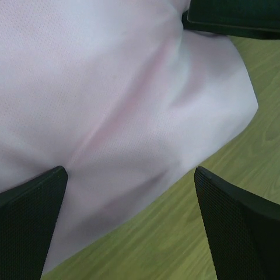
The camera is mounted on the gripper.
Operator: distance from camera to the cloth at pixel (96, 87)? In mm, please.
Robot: 143
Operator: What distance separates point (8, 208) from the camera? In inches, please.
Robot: 3.3
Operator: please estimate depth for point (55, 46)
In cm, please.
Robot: 12.9
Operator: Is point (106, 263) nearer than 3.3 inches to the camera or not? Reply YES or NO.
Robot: NO
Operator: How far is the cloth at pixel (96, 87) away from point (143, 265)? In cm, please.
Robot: 15.1
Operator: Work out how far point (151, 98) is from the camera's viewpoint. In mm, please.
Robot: 159
